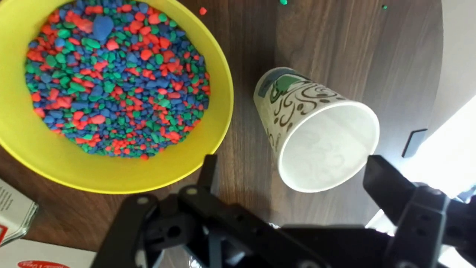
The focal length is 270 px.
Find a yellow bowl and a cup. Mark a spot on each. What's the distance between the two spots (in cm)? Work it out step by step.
Yellow bowl: pixel (88, 172), depth ≈ 24.4 cm
Cup: pixel (321, 125), depth ≈ 22.8 cm
Offset in the image plane ≈ 20.8 cm
Depth offset = 24.4 - 22.8 = 1.6 cm
Straight-line distance = sqrt(offset in the image plane^2 + depth offset^2) = sqrt(20.8^2 + 1.6^2) = 20.9 cm
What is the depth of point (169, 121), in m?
0.25
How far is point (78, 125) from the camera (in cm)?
23.2
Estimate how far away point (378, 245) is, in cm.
8.6
